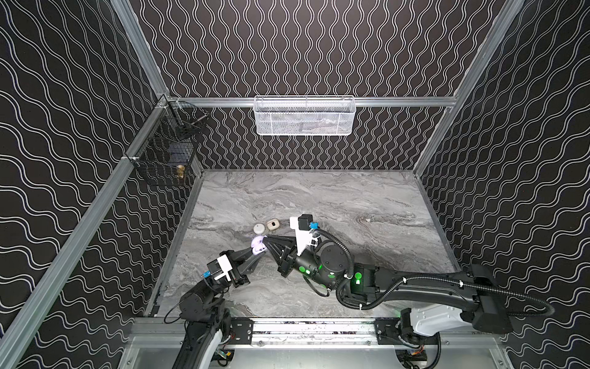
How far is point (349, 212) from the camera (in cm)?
107.0
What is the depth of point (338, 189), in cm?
115.5
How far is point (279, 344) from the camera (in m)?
0.747
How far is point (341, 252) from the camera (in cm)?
46.8
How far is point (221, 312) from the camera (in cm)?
62.1
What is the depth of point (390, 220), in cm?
103.7
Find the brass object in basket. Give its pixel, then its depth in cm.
(180, 168), 83.4 cm
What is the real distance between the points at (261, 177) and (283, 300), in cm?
61.7
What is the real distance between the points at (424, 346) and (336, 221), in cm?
52.4
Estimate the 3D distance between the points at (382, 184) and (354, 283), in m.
0.782
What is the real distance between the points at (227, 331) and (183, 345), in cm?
15.9
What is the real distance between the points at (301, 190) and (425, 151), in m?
0.654
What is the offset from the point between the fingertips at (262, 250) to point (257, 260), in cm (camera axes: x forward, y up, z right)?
0.6, -2.9, -1.6
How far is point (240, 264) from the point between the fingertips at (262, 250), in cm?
6.7
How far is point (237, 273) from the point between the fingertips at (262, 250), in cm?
8.4
